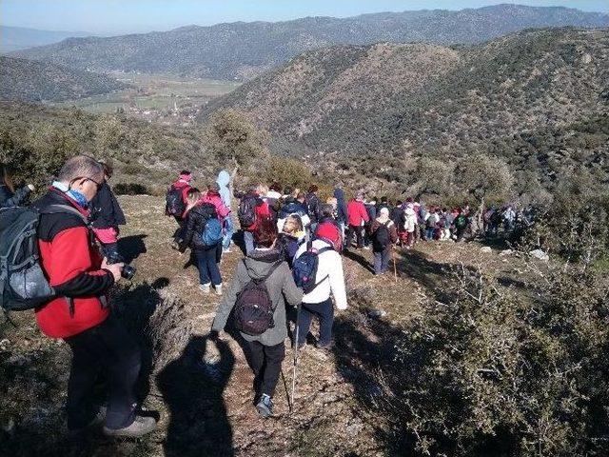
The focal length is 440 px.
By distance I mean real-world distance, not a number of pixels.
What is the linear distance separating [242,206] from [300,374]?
11.7 feet

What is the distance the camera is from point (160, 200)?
15922 mm

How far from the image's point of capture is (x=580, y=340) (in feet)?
12.7

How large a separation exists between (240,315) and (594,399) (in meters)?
3.11

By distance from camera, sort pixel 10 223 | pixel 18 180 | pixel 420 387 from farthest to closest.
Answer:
pixel 18 180
pixel 420 387
pixel 10 223

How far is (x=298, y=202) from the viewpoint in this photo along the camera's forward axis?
10281mm

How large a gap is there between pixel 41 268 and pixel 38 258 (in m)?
0.07

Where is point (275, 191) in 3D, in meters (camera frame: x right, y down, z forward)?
(-0.69, -0.88, 10.56)

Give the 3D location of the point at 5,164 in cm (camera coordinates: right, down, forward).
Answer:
(-1050, -225, 1549)

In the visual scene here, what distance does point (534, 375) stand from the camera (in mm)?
3936

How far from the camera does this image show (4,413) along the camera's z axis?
421 centimetres

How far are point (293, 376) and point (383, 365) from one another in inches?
73.0

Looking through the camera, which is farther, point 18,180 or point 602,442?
point 18,180

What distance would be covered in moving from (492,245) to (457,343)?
45.1 feet

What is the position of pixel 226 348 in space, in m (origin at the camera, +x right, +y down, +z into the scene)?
(-1.07, 1.66, 6.09)

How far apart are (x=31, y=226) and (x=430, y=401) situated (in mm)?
3897

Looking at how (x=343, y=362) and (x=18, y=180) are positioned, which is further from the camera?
(x=18, y=180)

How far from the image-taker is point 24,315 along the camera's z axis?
6211 mm

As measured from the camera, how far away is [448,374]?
4.31m

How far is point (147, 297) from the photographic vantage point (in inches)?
283

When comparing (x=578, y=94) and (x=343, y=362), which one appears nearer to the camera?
(x=343, y=362)

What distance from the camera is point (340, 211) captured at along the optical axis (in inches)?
462

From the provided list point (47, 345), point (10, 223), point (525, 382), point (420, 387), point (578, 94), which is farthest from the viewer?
point (578, 94)
